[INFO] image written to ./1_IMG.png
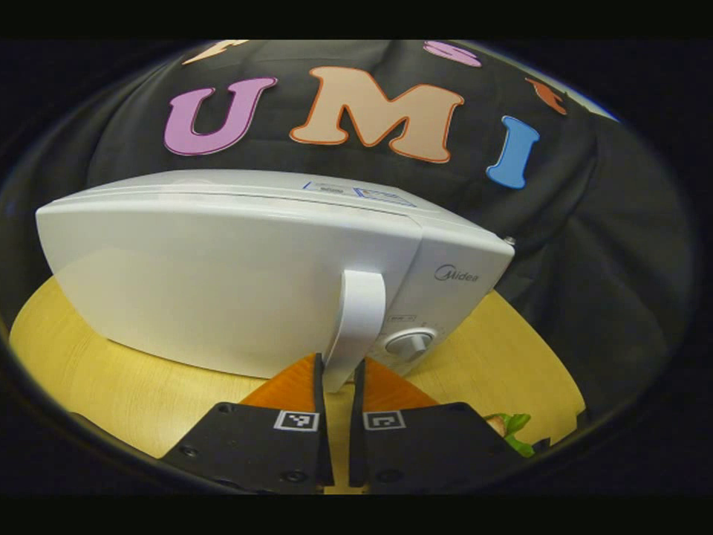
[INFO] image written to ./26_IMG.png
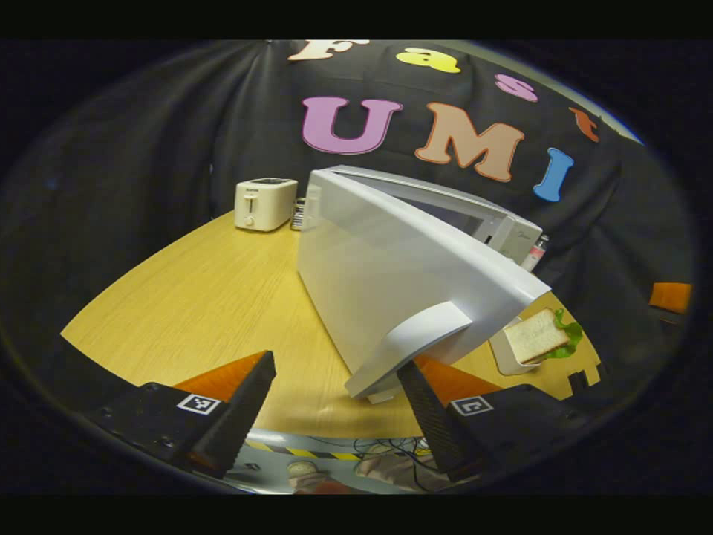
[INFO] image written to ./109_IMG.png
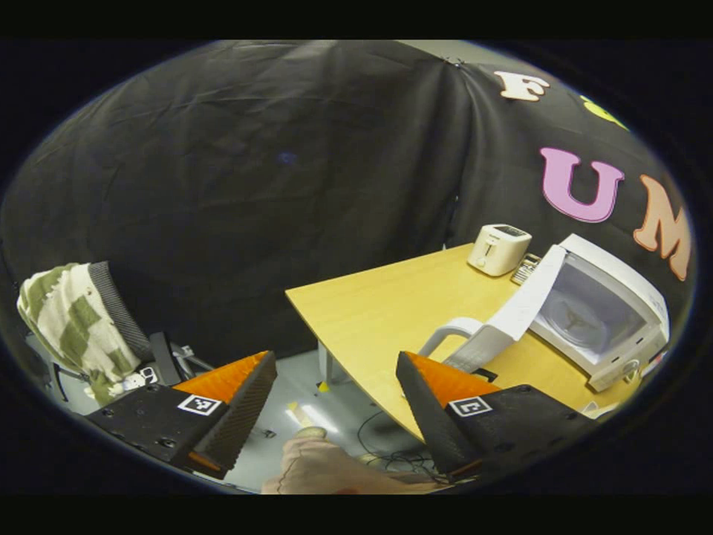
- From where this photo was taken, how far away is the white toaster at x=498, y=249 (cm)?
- 57.6 cm from the camera.
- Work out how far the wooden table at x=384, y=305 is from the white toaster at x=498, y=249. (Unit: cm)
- Roughly 38.0 cm.
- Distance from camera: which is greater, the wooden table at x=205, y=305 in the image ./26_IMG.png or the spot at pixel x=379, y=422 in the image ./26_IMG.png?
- The wooden table at x=205, y=305 in the image ./26_IMG.png sits farther back.
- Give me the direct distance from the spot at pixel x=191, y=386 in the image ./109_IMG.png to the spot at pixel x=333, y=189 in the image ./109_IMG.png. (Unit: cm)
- Around 63.4 cm, point to point.
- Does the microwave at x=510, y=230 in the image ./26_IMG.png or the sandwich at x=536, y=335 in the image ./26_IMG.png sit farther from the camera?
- That would be the microwave.
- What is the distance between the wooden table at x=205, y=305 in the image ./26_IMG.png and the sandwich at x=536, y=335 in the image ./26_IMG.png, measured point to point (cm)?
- About 52.4 cm.
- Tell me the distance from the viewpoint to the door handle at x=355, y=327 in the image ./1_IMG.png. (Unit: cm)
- Roughly 11.0 cm from the viewpoint.
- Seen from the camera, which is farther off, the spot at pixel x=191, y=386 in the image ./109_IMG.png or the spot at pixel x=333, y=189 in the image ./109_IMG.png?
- The spot at pixel x=333, y=189 in the image ./109_IMG.png, I'd say.
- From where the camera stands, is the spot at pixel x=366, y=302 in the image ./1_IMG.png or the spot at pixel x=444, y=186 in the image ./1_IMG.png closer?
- That's the spot at pixel x=366, y=302 in the image ./1_IMG.png.
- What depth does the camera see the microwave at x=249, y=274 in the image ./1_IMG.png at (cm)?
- The camera is 12.0 cm from the microwave at x=249, y=274 in the image ./1_IMG.png.
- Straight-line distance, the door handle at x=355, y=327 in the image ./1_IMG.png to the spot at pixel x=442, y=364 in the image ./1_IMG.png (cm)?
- About 26.9 cm, straight-line.
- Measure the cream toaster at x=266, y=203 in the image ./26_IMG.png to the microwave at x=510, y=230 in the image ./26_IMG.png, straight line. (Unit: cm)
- It comes to 54.1 cm.
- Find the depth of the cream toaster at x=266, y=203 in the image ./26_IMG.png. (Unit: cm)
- Close to 54.6 cm.
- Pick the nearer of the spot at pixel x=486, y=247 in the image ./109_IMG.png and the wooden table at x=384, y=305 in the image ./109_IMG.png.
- The wooden table at x=384, y=305 in the image ./109_IMG.png is closer.
